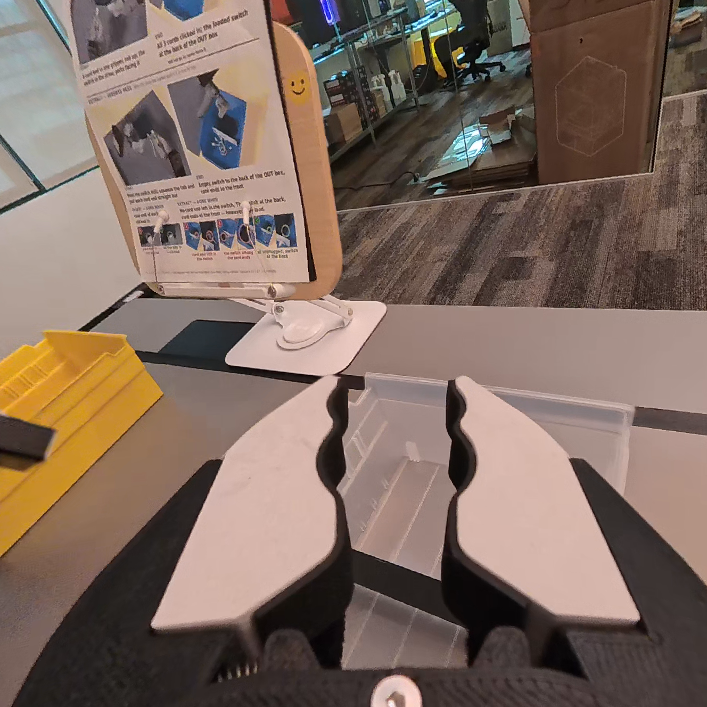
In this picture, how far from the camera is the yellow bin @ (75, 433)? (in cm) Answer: The depth is 56.9 centimeters.
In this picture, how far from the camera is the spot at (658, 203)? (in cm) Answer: The depth is 199.7 centimeters.
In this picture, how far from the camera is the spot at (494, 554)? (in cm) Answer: The depth is 6.7 centimeters.
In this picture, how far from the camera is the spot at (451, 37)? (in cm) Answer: The depth is 515.1 centimeters.
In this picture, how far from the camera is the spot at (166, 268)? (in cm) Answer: The depth is 58.7 centimeters.
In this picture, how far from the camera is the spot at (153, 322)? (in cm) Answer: The depth is 89.8 centimeters.
